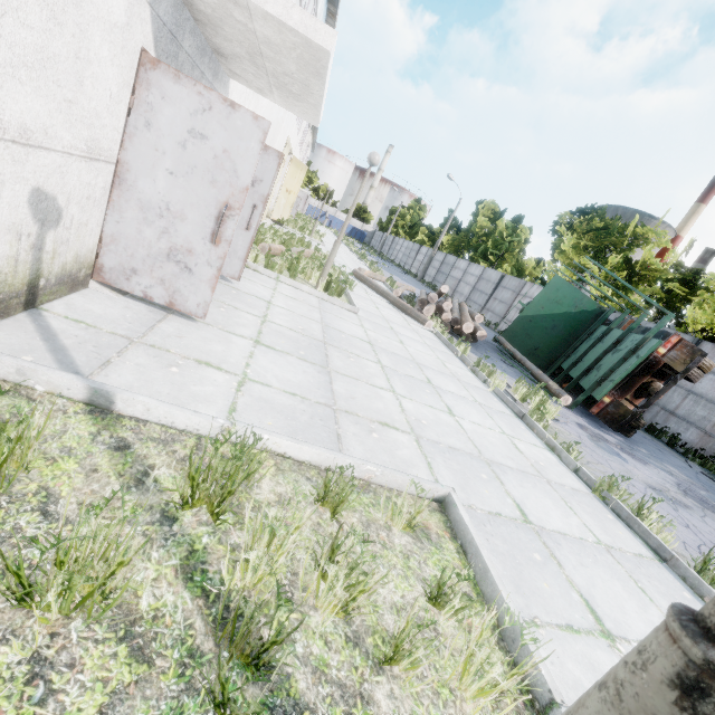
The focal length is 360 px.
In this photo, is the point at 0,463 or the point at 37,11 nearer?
the point at 0,463

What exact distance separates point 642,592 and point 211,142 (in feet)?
19.2

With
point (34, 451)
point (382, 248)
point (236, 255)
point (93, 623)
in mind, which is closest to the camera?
point (93, 623)

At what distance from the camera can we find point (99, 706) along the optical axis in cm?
119

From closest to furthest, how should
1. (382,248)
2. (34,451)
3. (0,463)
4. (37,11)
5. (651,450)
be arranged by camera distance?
(0,463)
(34,451)
(37,11)
(651,450)
(382,248)

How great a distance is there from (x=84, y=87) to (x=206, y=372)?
7.60 feet

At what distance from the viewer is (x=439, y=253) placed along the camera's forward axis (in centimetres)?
3891

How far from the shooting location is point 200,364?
3408mm

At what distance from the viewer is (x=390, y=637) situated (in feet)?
6.07

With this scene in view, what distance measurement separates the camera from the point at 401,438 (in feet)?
12.8

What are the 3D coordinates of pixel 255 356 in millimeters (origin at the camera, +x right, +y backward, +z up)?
(-1168, -4086, 6)

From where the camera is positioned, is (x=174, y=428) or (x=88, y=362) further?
(x=88, y=362)

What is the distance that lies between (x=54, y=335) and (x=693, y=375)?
12.5 m

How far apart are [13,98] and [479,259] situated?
109 ft

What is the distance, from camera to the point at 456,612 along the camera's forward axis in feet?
6.82

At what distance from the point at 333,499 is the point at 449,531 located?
3.47 feet

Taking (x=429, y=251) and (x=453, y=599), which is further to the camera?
(x=429, y=251)

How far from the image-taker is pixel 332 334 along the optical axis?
6.24 meters

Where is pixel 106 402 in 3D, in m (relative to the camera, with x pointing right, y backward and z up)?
(-1.65, -2.35, -0.30)

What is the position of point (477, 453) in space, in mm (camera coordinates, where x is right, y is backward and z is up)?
(1499, -4461, -1192)

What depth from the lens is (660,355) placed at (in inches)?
357

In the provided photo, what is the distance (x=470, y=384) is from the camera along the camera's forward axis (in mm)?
7461

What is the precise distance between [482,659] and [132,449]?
7.22 ft
